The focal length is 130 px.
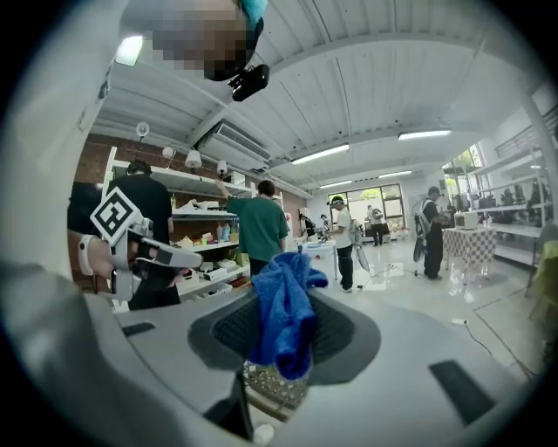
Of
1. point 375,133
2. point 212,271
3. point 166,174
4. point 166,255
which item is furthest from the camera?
point 375,133

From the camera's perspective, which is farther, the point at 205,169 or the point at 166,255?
the point at 205,169

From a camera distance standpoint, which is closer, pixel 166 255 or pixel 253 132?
pixel 166 255

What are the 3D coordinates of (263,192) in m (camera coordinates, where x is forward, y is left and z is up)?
(1.481, 0.249, 0.360)

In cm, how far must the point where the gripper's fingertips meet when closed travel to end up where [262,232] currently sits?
120.2

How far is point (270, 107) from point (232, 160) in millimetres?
1242

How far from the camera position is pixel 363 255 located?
1.76 metres

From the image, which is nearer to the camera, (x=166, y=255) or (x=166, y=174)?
(x=166, y=255)

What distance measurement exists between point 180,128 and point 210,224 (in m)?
1.75

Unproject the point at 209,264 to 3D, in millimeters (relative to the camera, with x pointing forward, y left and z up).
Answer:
(1557, 1007, -544)

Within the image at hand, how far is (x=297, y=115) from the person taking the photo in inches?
70.50

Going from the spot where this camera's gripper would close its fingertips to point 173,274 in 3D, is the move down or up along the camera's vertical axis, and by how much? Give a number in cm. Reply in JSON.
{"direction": "down", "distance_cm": 3.8}

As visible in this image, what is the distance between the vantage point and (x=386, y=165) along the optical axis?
11.020 ft

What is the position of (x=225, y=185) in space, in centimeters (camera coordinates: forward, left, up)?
(172.9, 85.5, 54.2)

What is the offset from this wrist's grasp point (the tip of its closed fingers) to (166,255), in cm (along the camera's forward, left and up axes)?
(4.4, 16.8, 0.6)

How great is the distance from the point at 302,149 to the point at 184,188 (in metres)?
2.59

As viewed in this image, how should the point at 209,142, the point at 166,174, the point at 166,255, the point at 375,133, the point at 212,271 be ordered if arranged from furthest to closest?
1. the point at 375,133
2. the point at 209,142
3. the point at 212,271
4. the point at 166,174
5. the point at 166,255

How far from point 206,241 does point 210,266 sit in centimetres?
35.4

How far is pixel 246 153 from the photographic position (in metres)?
2.26

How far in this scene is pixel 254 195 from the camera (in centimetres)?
224.8

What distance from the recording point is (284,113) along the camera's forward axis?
5.682ft

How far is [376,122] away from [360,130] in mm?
359

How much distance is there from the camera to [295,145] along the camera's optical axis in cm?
266.1

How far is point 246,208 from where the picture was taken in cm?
131.1

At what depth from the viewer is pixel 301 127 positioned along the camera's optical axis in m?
2.10

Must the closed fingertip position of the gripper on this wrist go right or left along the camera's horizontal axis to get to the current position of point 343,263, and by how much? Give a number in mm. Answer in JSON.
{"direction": "right", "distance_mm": 908}

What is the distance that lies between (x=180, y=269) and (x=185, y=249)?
1348mm
